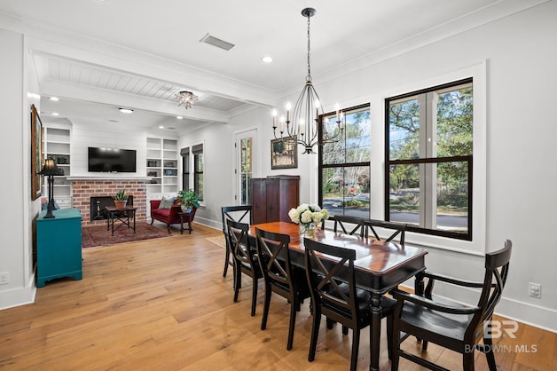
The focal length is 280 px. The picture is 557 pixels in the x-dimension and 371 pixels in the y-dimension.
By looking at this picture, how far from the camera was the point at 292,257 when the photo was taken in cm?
235

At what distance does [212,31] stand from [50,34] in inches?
68.7

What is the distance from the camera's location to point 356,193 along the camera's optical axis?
3944mm

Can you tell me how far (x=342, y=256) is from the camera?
1.71 m

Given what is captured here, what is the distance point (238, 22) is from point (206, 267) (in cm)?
322

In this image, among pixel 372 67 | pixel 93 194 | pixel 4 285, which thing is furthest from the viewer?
pixel 93 194

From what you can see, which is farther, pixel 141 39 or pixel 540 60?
pixel 141 39

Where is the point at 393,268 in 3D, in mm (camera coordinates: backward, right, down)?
(-1808, 754, 544)

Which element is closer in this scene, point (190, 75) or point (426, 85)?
point (426, 85)

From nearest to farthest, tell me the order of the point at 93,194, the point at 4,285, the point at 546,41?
1. the point at 546,41
2. the point at 4,285
3. the point at 93,194

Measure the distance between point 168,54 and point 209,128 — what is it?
3.92 meters

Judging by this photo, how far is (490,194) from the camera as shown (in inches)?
105

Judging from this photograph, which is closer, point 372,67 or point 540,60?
point 540,60

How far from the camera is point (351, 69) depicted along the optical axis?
3.83 meters

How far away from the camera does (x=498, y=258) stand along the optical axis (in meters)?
1.44

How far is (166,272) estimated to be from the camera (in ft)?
12.8

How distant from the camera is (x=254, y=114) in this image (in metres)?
5.80

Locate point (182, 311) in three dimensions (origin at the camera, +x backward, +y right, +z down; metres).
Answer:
(-2.75, -0.96, 1.26)

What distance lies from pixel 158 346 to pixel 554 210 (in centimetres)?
346

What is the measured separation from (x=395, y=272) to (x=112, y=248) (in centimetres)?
514

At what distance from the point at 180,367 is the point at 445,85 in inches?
142

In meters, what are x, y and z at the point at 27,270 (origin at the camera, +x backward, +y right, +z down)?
(-2.91, -2.63, 0.88)

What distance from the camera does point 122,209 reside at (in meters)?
6.37
